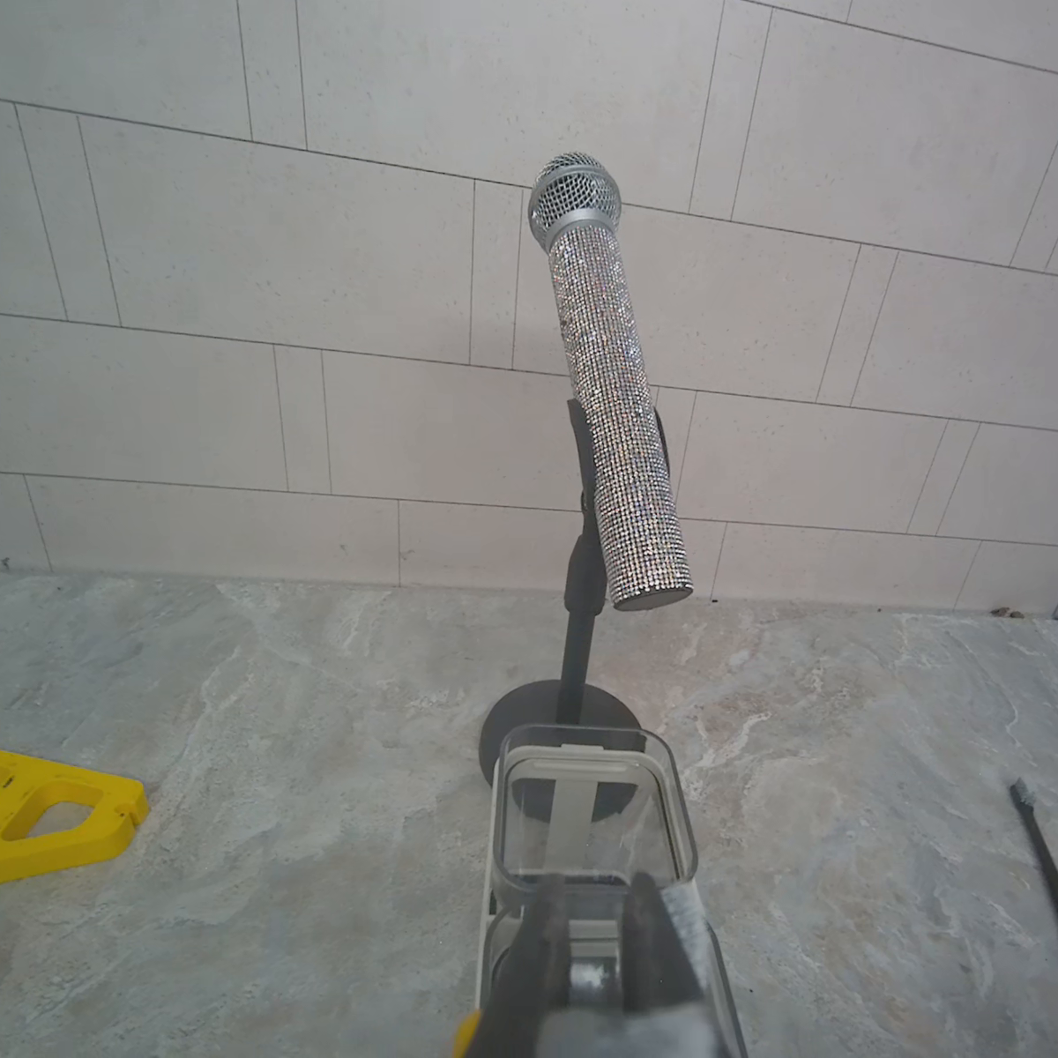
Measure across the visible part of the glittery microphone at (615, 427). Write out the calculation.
Real size ≈ 21.8 cm
Opposite edges: (564, 154), (649, 607)
Size in the image = √((649 − 564)² + (607 − 154)²) = 461 px
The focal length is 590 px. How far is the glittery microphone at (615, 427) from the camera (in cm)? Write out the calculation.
Depth = focal length × real size ÷ size in the image = 590 × 21.8 ÷ 461 = 27.9 cm
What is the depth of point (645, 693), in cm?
46.1
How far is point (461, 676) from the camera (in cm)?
44.8
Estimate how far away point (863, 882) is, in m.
0.34
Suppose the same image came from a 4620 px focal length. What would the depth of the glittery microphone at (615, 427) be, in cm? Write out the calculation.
Depth = focal length × real size ÷ size in the image = 4620 × 21.8 ÷ 461 = 218.5 cm
